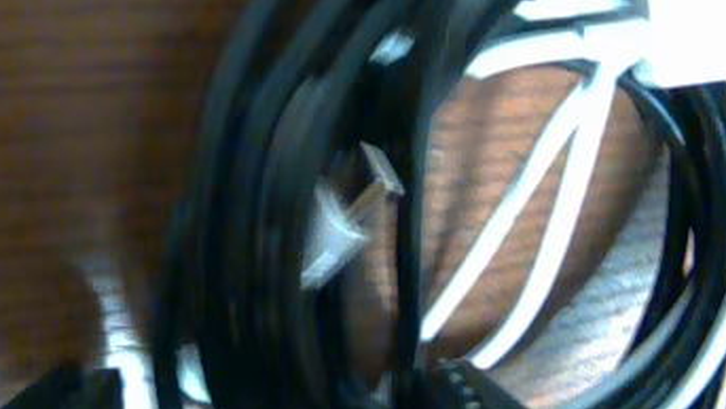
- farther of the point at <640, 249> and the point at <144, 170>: The point at <640, 249>.
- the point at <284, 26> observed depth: 0.095 meters.
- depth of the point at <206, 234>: 0.085 meters.
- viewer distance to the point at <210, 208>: 0.084 meters.
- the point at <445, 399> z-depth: 0.092 meters.
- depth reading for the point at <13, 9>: 0.079 meters.
